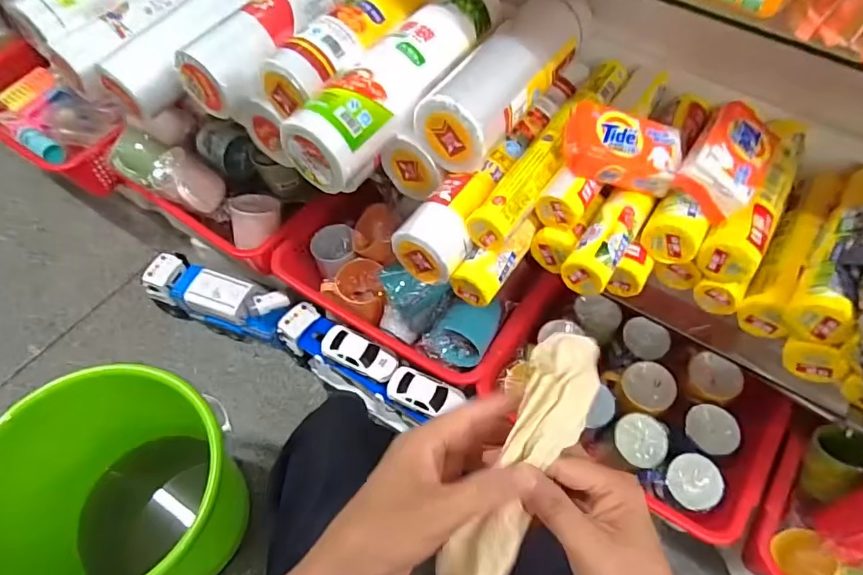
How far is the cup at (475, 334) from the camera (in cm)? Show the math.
Opposite edges: (467, 303), (467, 369)
Physical size ≈ 10.7 cm
Size in the image = 369 − 303 = 66 px
Focal length ≈ 510 px
Distance = focal length × physical size ÷ size in the image = 510 × 10.7 ÷ 66 = 82.7 cm
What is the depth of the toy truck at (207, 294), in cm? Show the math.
Opposite edges: (143, 272), (278, 324)
Physical size ≈ 30.1 cm
Size in the image = √((278 − 143)² + (324 − 272)²) = 145 px
Distance = focal length × physical size ÷ size in the image = 510 × 30.1 ÷ 145 = 105.9 cm
